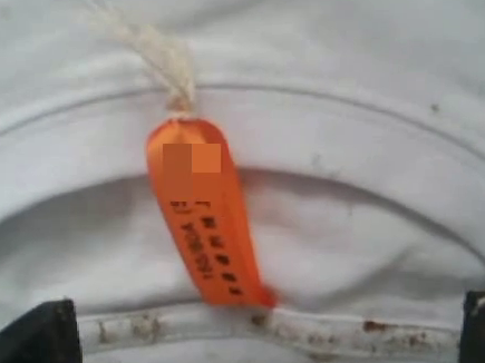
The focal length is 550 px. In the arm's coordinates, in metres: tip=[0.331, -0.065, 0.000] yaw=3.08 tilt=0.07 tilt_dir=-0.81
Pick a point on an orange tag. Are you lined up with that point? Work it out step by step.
Orange tag: pixel (203, 210)
Where the gripper would land: (271, 312)
Offset right in the picture ≈ -0.013 m
Offset up in the picture ≈ 0.029 m
Picture right, in the arm's axes = (cos(yaw), sin(yaw)) = (cos(3.08), sin(3.08)) = (-0.998, 0.062)
Picture up, in the arm's axes = (-sin(yaw), cos(yaw)) = (-0.062, -0.998)
Move = offset right × picture right + offset up × picture up = -0.013 × (-0.998, 0.062) + 0.029 × (-0.062, -0.998) = (0.011, -0.030) m
Goal = tip + move = (0.331, -0.065) + (0.011, -0.030) = (0.342, -0.095) m
Distance to move = √(0.011² + (-0.030)²) = 0.032 m
Lined up (within 0.02 m)? 0.032 ≥ 0.02, so no
